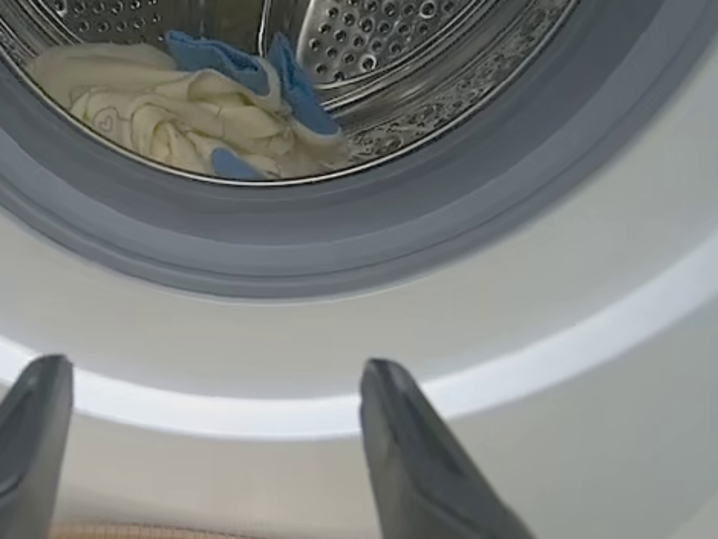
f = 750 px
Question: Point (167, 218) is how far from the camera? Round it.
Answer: 0.33 meters

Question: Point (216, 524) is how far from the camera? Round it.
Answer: 0.41 meters

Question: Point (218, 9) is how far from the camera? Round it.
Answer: 0.61 meters

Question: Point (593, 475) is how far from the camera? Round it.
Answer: 0.41 meters

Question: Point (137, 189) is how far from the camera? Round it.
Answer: 0.34 meters

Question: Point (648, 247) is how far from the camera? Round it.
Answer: 0.34 meters

